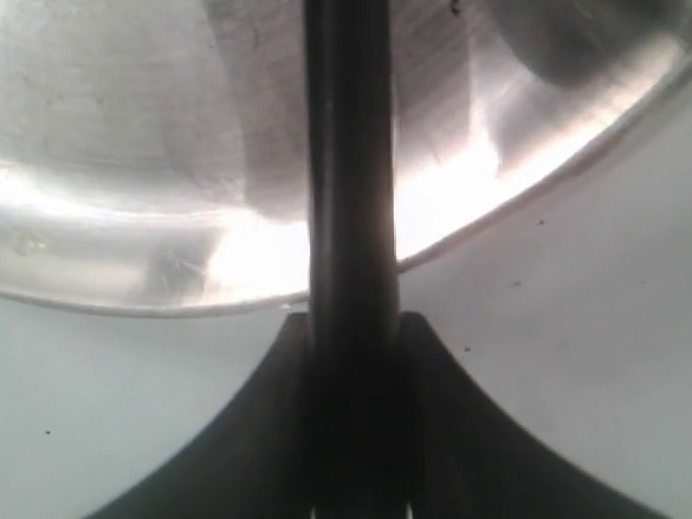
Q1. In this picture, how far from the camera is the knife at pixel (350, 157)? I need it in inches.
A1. Around 4.1 in.

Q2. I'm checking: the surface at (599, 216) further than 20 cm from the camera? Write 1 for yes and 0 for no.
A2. 0

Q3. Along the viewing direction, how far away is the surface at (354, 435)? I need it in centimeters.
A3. Maybe 10.6 cm.

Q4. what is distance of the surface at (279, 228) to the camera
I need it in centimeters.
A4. It's about 14.6 cm away.

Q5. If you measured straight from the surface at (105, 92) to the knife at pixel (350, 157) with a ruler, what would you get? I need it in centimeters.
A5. They're about 7.1 cm apart.

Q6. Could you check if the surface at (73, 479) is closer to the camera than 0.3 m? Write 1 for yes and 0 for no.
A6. 1

